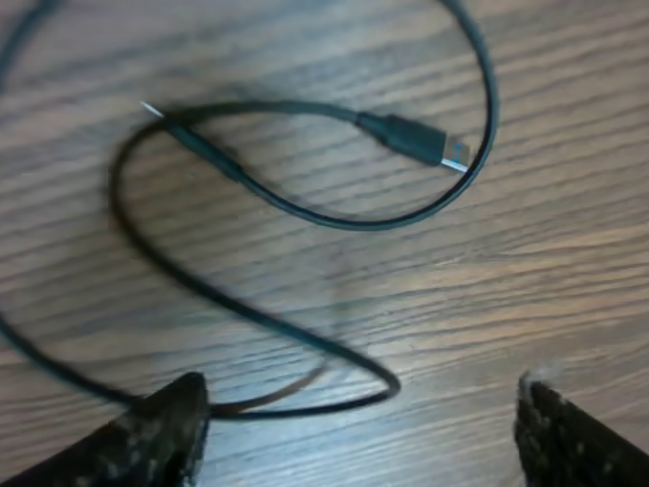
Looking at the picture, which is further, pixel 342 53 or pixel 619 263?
pixel 619 263

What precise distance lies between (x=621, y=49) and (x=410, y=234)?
0.13 meters

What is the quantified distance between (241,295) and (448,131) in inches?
4.44

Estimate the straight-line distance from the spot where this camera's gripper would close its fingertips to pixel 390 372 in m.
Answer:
0.12

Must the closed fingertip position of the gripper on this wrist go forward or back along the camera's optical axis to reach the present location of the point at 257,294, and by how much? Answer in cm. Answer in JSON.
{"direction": "forward", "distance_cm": 9.7}

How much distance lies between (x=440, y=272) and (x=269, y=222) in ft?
0.27

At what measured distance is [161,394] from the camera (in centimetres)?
8.3

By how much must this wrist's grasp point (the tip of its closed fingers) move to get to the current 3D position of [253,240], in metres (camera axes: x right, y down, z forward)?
(-0.038, -0.035, 0.091)

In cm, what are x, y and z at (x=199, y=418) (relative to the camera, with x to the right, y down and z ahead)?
(-2.7, 3.9, 10.0)

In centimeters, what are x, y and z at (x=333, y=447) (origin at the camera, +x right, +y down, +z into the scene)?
(0.5, 10.1, 21.7)

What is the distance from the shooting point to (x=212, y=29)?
164 mm

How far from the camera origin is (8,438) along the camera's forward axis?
192 mm

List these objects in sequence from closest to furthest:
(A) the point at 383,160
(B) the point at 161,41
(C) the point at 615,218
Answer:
1. (B) the point at 161,41
2. (A) the point at 383,160
3. (C) the point at 615,218

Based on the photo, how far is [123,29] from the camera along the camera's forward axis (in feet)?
0.53

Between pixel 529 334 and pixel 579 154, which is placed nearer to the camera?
pixel 579 154

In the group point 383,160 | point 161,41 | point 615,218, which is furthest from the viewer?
point 615,218

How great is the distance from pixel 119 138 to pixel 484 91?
0.481ft

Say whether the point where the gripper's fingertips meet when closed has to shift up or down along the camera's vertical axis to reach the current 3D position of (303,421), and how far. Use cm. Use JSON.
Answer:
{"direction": "down", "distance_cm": 5.1}

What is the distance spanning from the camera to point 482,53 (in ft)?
0.58

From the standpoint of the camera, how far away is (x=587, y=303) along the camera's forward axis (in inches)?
8.56

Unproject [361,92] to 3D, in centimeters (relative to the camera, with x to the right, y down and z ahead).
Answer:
(1.5, -6.1, 17.6)

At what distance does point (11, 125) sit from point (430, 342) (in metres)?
0.19

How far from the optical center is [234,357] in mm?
197

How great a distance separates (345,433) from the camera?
0.22 meters

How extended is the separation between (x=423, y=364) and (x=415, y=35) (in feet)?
0.49

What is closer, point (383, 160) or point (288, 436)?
point (383, 160)

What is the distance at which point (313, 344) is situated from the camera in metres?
0.20
